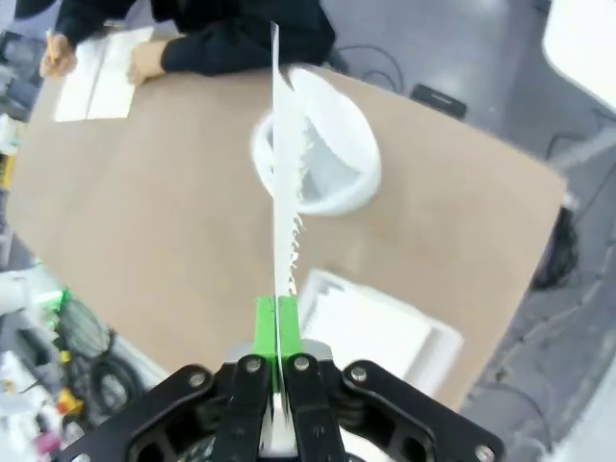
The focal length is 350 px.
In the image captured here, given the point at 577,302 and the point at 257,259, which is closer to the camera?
the point at 257,259

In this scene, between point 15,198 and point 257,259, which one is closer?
point 257,259

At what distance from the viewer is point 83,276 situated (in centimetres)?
64.1

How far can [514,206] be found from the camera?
442mm

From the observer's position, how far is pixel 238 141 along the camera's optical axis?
542mm

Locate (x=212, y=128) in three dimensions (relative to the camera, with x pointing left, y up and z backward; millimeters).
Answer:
(163, 187, -554)

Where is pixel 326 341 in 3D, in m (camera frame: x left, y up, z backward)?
(-0.026, -0.152, -0.507)

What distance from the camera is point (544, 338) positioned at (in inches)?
46.01

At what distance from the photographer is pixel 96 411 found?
81.7cm

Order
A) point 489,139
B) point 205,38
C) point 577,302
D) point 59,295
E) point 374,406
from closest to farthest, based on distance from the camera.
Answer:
1. point 374,406
2. point 489,139
3. point 205,38
4. point 59,295
5. point 577,302

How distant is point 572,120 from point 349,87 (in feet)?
4.19

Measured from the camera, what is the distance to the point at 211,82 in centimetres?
55.4

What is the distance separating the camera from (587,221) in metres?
1.11

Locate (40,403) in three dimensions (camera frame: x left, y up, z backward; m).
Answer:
(0.915, -0.561, -0.839)

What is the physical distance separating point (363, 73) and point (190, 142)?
104.7 cm

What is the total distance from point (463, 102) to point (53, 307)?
1.62 meters

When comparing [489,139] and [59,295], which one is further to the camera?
[59,295]

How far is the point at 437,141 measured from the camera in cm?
46.8

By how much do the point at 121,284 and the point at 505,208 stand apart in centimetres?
68.0

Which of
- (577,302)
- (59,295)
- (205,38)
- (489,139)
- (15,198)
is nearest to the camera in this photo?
(489,139)

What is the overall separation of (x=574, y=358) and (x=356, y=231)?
1.35m

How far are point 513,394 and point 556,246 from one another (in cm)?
64.0

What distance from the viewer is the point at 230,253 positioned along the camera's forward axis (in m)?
0.55
